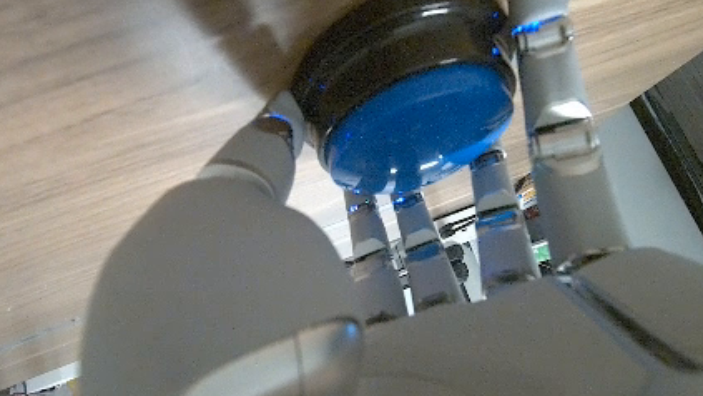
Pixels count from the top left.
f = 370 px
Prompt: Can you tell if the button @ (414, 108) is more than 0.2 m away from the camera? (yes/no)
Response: No.

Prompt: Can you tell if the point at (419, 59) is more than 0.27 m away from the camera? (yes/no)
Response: No.

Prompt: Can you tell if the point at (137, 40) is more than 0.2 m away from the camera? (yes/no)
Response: No.

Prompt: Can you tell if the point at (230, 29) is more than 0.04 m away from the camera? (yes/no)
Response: Yes.

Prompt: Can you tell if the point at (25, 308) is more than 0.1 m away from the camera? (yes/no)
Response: Yes.

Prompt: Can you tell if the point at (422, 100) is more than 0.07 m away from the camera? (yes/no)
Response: Yes.

